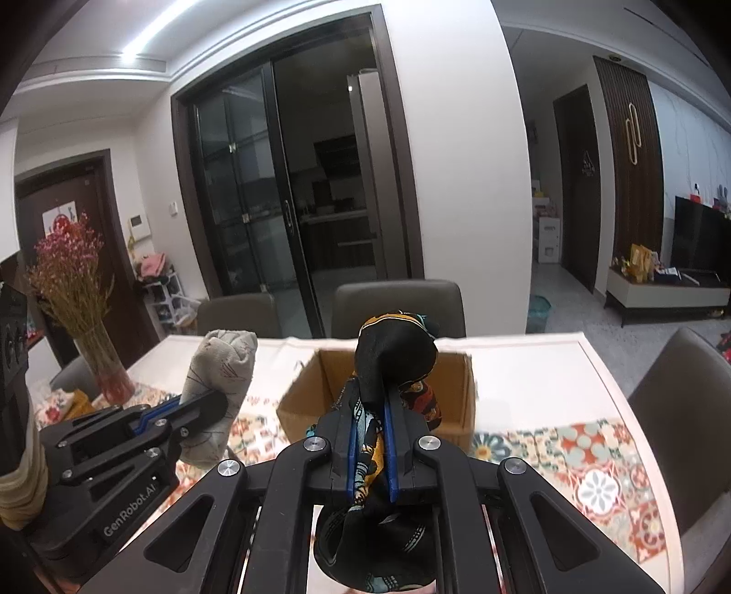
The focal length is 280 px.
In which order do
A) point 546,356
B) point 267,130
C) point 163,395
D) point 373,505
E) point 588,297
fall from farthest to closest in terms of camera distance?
point 588,297
point 267,130
point 163,395
point 546,356
point 373,505

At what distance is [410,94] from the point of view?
1051 mm

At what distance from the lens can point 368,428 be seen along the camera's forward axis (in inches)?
3.78

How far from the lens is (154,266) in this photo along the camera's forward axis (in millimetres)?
1681

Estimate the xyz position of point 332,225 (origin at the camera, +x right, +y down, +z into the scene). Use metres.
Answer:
(-0.476, -1.129, 3.442)

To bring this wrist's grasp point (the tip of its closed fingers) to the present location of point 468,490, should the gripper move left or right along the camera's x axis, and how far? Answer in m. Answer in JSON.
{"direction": "right", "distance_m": 0.025}

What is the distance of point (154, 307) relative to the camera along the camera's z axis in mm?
1800

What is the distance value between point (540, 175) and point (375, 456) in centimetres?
423.6

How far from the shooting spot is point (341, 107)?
9.314ft

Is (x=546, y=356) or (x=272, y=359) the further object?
(x=272, y=359)

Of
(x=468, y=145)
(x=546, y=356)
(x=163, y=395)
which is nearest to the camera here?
(x=546, y=356)

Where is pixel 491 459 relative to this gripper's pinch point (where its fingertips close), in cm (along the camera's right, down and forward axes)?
(18.4, 18.5, 23.3)

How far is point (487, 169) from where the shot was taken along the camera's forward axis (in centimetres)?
114.8

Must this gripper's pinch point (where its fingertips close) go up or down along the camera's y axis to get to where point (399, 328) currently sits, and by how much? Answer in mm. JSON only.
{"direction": "up", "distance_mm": 31}

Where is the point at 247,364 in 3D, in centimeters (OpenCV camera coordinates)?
(-7.1, 2.9, 15.1)

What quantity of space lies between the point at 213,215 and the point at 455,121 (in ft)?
5.495

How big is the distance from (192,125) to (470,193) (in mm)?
1939

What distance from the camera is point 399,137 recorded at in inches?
46.14

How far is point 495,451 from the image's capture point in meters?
0.374

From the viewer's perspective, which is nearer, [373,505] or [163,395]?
[373,505]

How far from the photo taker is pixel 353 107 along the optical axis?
1346mm

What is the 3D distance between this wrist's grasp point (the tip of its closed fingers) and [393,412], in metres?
0.033

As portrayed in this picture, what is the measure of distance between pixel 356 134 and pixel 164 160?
4.748 feet

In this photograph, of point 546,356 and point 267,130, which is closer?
point 546,356

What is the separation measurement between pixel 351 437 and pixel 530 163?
169.50 inches

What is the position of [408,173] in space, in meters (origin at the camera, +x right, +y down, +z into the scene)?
(0.188, -0.691, 1.253)

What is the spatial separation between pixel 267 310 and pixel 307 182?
319.9 cm
